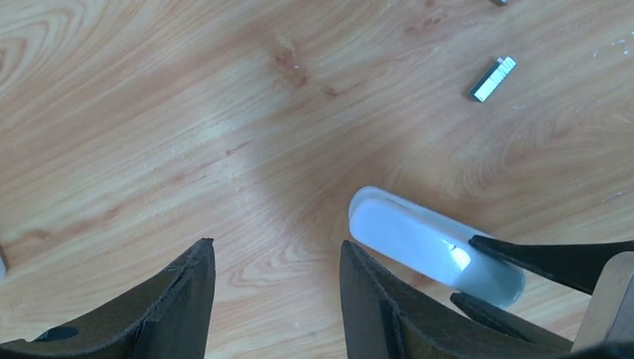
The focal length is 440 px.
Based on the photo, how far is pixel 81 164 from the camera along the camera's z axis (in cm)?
28.7

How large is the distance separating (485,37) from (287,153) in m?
0.140

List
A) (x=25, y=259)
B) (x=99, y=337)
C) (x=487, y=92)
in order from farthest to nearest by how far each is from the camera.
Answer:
(x=25, y=259)
(x=487, y=92)
(x=99, y=337)

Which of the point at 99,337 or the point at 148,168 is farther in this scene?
the point at 148,168

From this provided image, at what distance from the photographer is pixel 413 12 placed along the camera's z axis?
0.906 feet

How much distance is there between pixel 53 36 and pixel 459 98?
0.261 metres

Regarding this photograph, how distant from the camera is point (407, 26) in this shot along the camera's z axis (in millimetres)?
278

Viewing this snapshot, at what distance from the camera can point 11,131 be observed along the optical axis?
28.1cm

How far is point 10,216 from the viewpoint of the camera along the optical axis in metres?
0.293

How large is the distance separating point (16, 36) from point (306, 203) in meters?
0.216

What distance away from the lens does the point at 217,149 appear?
28.9 cm

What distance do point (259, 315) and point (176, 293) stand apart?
234mm

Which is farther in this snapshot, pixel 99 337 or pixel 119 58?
pixel 119 58

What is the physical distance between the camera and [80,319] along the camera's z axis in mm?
78

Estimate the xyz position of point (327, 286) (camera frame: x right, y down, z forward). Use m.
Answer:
(0.007, 0.076, 0.310)

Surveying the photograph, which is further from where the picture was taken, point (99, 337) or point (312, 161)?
point (312, 161)

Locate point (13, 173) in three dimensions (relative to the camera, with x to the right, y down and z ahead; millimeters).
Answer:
(-209, -4, 287)

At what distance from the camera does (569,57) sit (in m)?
0.284

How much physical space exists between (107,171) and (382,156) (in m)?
0.184

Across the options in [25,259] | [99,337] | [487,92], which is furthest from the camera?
[25,259]

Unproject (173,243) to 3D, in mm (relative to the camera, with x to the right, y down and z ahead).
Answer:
(-101, 45, 301)

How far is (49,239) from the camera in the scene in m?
0.297
